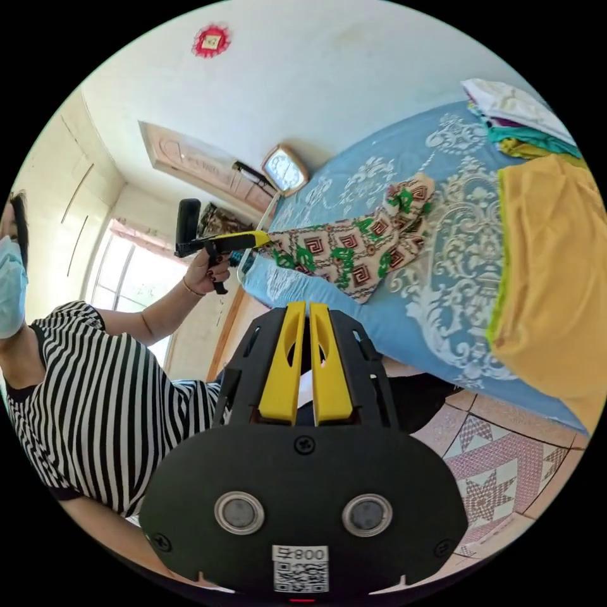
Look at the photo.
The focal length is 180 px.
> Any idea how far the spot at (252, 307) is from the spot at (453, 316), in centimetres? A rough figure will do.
That's roughly 275 cm.
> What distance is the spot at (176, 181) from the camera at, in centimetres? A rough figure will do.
155 cm.
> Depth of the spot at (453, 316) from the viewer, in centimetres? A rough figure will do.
20 cm or so.
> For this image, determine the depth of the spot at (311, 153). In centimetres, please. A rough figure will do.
About 84 cm.
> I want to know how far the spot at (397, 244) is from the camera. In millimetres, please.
About 301 mm from the camera.
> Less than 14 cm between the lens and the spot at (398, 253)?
no
